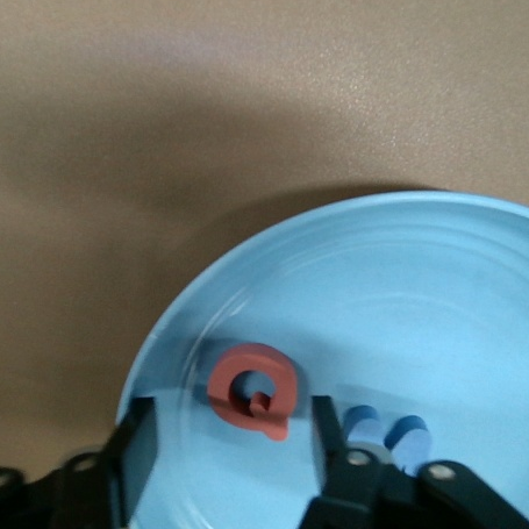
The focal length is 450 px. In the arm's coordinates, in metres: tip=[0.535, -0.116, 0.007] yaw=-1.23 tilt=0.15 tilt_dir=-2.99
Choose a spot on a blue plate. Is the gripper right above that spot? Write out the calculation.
Blue plate: at (465, 313)
Where the gripper would land: (233, 415)
Error right in the picture ≈ 0.082 m
Error up in the picture ≈ 0.038 m
Picture right, in the arm's axes = (cos(yaw), sin(yaw)) = (cos(-1.23), sin(-1.23)) = (0.334, -0.942)
Picture up, in the arm's axes = (-sin(yaw), cos(yaw)) = (0.942, 0.334)
Move = error right × picture right + error up × picture up = 0.082 × (0.334, -0.942) + 0.038 × (0.942, 0.334) = (0.063, -0.065) m
New position = tip + move = (0.535, -0.116) + (0.063, -0.065) = (0.598, -0.181) m
Length of the move = √(0.063² + (-0.065)²) = 0.091 m
Lined up (within 0.02 m)? 0.091 ≥ 0.02, so no
